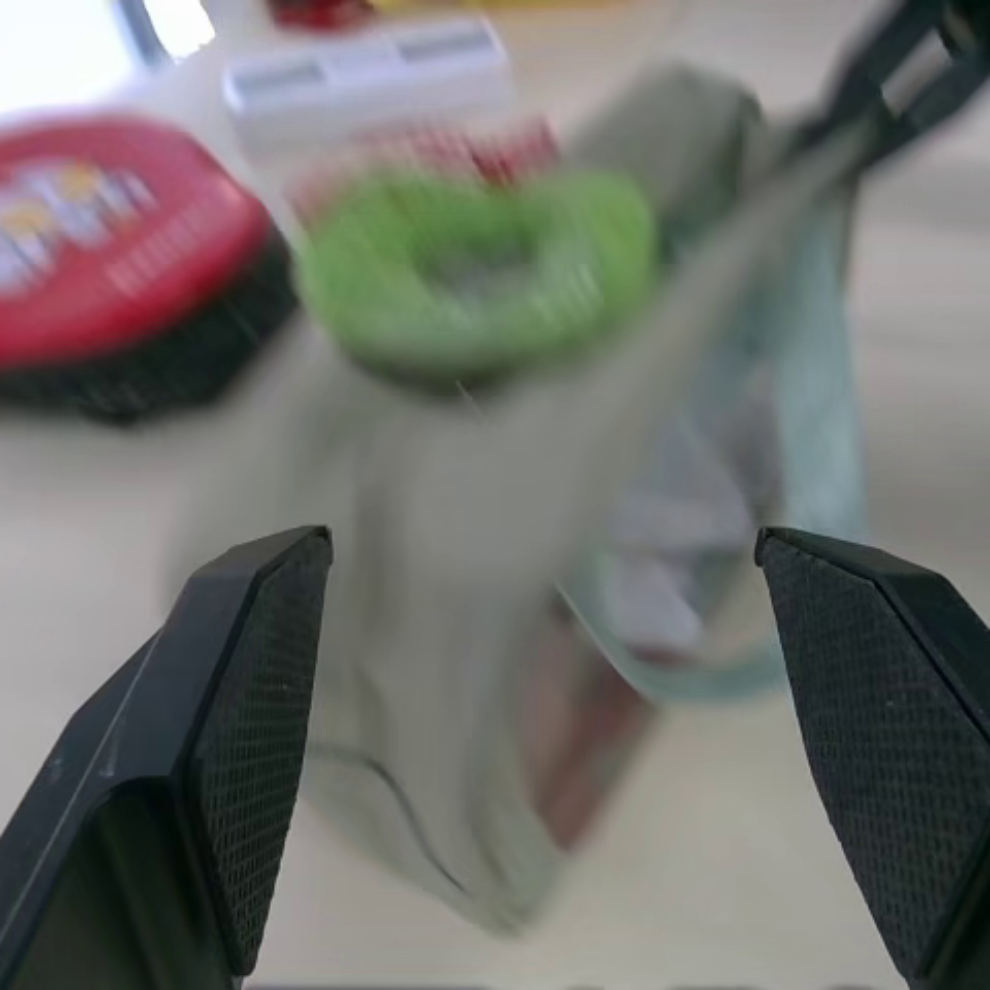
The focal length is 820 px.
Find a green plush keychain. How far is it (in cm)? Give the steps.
Position in the image: (446, 283)
Edge pixels: (300, 284), (652, 276)
Size in pixels = √((652 - 300)² + (284 - 276)²) = 352 px
True size ≈ 7.1 cm
Distance = focal length × true size / size in pixels = 820 × 7.1 / 352 = 16.5 cm
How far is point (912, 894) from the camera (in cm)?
7.0
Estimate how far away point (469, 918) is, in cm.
23.2
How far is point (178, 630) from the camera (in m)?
0.072
